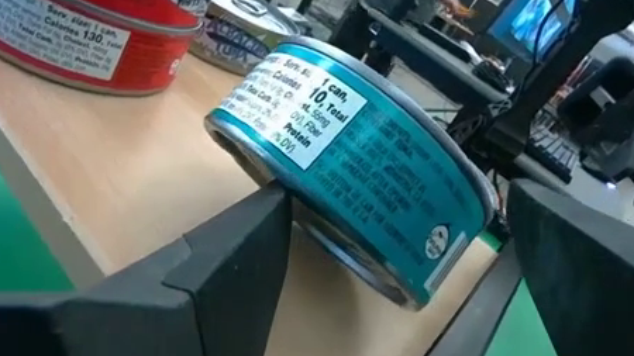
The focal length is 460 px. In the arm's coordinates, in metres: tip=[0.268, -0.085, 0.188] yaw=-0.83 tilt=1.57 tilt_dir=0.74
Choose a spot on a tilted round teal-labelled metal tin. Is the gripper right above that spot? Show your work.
Tilted round teal-labelled metal tin: at (355, 165)
Spot straight below the gripper: (402, 197)
Gap right in the picture ≈ -0.016 m
Gap up in the picture ≈ -0.006 m, ignoring height (the point only appears above the landing spot because of the viewpoint)
Picture right, in the arm's axes = (cos(yaw), sin(yaw)) = (cos(-0.83), sin(-0.83)) = (0.675, -0.738)
Picture up, in the arm's axes = (-sin(yaw), cos(yaw)) = (0.738, 0.675)
Move = gap right × picture right + gap up × picture up = -0.016 × (0.675, -0.738) + (-0.006) × (0.738, 0.675) = (-0.015, 0.008) m
Target = tip + move = (0.268, -0.085) + (-0.015, 0.008) = (0.253, -0.077) m
Distance to move = √((-0.015)² + 0.008²) = 0.017 m
Lined up (within 0.02 m)? 0.017 < 0.02, so yes
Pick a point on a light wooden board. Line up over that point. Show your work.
Light wooden board: at (20, 155)
Spot straight below the gripper: (402, 197)
Gap right in the picture ≈ -0.089 m
Gap up in the picture ≈ 0.022 m
Picture right, in the arm's axes = (cos(yaw), sin(yaw)) = (cos(-0.83), sin(-0.83)) = (0.675, -0.738)
Picture up, in the arm's axes = (-sin(yaw), cos(yaw)) = (0.738, 0.675)
Move = gap right × picture right + gap up × picture up = -0.089 × (0.675, -0.738) + 0.022 × (0.738, 0.675) = (-0.044, 0.081) m
Target = tip + move = (0.268, -0.085) + (-0.044, 0.081) = (0.224, -0.004) m
Distance to move = √((-0.044)² + 0.081²) = 0.092 m
Lined up to begin with (within 0.02 m)? 0.092 ≥ 0.02, so no
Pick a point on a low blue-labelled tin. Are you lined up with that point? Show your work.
Low blue-labelled tin: at (244, 27)
Spot straight below the gripper: (402, 197)
Gap right in the picture ≈ -0.072 m
Gap up in the picture ≈ 0.167 m
Picture right, in the arm's axes = (cos(yaw), sin(yaw)) = (cos(-0.83), sin(-0.83)) = (0.675, -0.738)
Picture up, in the arm's axes = (-sin(yaw), cos(yaw)) = (0.738, 0.675)
Move = gap right × picture right + gap up × picture up = -0.072 × (0.675, -0.738) + 0.167 × (0.738, 0.675) = (0.075, 0.166) m
Target = tip + move = (0.268, -0.085) + (0.075, 0.166) = (0.343, 0.081) m
Distance to move = √(0.075² + 0.166²) = 0.182 m
Lined up (within 0.02 m)? 0.182 ≥ 0.02, so no
